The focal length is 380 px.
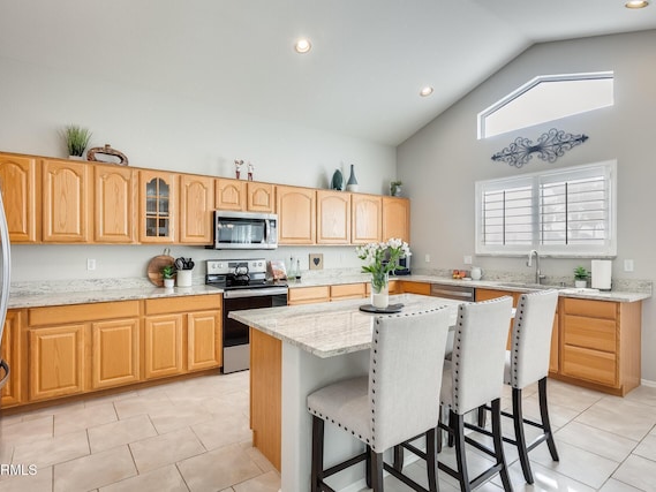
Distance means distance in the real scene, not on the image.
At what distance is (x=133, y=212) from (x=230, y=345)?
5.23ft

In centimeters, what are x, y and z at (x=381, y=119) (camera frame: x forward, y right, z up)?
(522, 73, 175)

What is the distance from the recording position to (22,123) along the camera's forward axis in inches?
130

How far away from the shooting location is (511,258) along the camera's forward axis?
462cm

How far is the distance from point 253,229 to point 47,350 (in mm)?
2168

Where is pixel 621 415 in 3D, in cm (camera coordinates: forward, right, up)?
(295, 228, -131)

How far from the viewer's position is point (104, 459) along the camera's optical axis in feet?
7.58

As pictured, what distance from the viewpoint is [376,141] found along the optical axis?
578 cm

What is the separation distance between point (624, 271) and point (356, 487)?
11.1 feet

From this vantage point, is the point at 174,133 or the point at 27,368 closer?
the point at 27,368

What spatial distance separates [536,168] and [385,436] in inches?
156

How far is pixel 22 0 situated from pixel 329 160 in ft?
11.4

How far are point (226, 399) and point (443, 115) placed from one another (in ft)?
14.9

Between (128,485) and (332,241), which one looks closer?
(128,485)

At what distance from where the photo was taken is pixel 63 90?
349cm

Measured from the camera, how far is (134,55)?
11.3 feet

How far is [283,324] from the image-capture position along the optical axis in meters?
2.08

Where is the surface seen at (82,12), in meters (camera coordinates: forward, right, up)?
(2.93, -1.92, 1.83)

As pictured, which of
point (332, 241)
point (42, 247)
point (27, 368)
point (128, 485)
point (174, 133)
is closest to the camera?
point (128, 485)

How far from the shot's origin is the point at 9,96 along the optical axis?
3264 mm

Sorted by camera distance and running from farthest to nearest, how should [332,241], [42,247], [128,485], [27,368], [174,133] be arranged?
[332,241], [174,133], [42,247], [27,368], [128,485]

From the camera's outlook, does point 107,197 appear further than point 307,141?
No

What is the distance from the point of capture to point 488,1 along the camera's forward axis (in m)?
3.47
